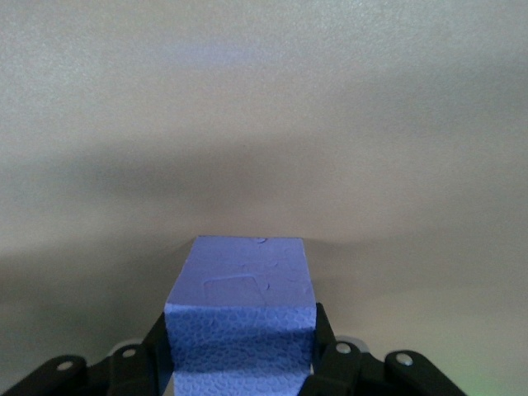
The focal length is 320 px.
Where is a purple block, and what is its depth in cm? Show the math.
Pixel: (241, 304)
Opposite edges: (166, 316), (315, 315)
Size in pixels = √((315 - 166)² + (316 - 315)²) = 149 px
True size ≈ 5.7 cm
Depth = focal length · true size / size in pixels = 320 · 5.7 / 149 = 12.2 cm
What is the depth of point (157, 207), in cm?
16.7
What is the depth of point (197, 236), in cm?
17.3
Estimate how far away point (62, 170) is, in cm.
16.0
